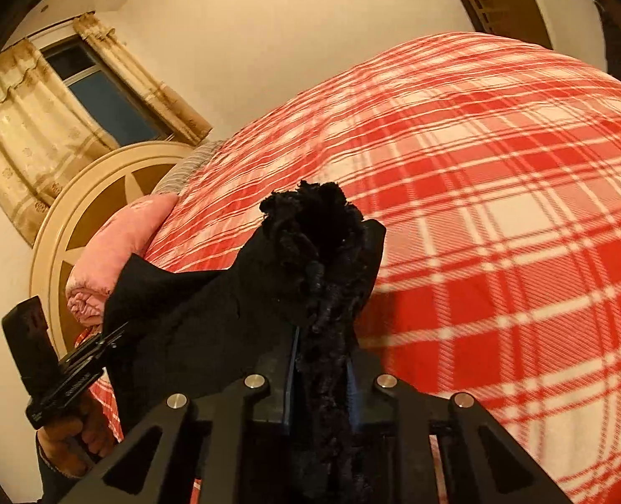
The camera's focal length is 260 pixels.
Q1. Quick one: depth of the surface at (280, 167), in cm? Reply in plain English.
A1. From where the picture was taken, the surface at (280, 167) is about 51.5 centimeters away.

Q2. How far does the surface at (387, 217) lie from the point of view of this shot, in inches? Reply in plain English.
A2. Seen from the camera, the surface at (387, 217) lies at a depth of 9.5 inches.

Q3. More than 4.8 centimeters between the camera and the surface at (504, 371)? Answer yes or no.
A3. yes

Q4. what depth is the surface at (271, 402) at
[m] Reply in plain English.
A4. The distance from the camera to the surface at (271, 402) is 0.069 meters.

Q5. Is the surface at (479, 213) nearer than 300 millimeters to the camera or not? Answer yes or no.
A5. yes

